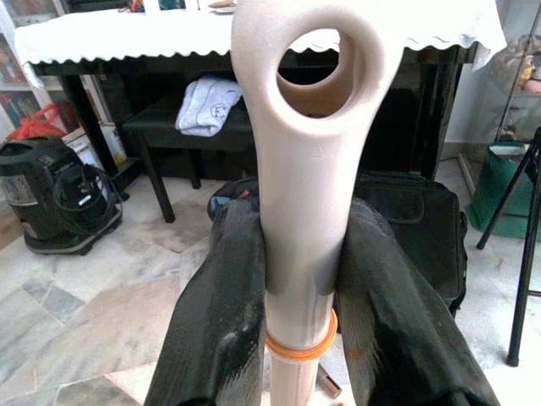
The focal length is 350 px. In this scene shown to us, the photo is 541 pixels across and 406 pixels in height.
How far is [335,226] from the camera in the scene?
0.076m

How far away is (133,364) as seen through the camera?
0.902 meters

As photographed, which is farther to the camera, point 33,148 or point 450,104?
point 33,148

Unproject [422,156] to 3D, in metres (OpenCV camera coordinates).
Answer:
(0.501, -0.150, 1.158)

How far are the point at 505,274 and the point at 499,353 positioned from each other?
272 millimetres

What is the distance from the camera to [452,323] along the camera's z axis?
0.202 feet

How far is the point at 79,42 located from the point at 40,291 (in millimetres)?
801

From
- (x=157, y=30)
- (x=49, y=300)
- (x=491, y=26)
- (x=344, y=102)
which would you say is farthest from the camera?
(x=49, y=300)

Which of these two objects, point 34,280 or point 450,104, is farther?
point 34,280

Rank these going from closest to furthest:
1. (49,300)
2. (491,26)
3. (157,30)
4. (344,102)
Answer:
(344,102) < (491,26) < (157,30) < (49,300)

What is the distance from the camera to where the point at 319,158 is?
64mm

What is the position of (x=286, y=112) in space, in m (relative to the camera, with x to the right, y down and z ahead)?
(0.002, -0.016, 0.061)

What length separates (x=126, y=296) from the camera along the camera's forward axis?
1.085m

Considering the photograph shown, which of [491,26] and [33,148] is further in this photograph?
[33,148]

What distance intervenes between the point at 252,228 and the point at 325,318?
4.0 centimetres

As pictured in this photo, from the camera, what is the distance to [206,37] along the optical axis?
93.1 cm

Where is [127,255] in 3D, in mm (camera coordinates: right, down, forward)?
(-523, 192, 1241)

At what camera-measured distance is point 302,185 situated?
0.222 feet

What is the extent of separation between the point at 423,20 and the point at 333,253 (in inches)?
34.58

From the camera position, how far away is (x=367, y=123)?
0.216 feet

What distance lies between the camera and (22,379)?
2.945ft

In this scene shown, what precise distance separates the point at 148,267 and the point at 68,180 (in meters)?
0.395

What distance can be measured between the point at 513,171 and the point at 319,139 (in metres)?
1.237
